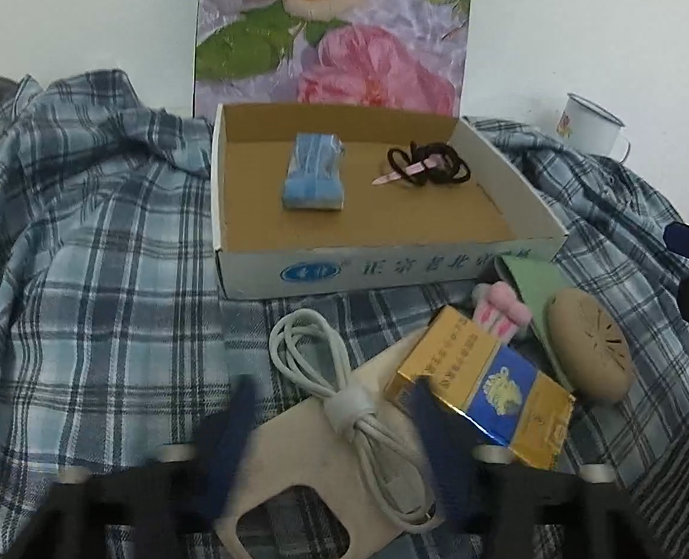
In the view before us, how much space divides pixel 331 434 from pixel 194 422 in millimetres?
64

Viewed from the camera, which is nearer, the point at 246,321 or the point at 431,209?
the point at 246,321

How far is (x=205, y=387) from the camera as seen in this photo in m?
0.163

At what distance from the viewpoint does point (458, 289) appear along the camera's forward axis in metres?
0.231

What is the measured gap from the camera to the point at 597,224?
0.311 meters

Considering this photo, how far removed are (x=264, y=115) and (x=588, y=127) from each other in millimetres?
452

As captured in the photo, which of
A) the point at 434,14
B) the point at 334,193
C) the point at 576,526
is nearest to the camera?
the point at 576,526

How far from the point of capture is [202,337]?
0.182 meters

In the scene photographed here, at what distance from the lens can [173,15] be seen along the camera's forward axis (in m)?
0.315

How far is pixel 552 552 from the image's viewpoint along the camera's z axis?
4.55 inches

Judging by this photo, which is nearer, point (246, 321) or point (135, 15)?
point (246, 321)

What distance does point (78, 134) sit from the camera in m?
0.236

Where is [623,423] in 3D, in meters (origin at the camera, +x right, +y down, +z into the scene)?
(0.179, 0.089, 0.168)

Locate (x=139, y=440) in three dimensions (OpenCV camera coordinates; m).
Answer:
(-0.094, 0.074, 0.137)

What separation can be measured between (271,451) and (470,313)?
142 millimetres

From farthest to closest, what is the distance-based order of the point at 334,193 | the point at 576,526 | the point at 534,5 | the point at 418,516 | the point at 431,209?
the point at 534,5 → the point at 431,209 → the point at 334,193 → the point at 418,516 → the point at 576,526

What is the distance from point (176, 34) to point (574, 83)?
2.071 ft

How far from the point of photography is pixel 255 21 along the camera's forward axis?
29.6 centimetres

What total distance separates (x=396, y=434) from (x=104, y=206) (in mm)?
231

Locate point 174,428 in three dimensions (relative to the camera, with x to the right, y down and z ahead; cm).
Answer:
(-7.8, 6.9, 14.5)

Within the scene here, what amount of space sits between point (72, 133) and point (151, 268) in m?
0.166

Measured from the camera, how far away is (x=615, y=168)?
0.419 metres
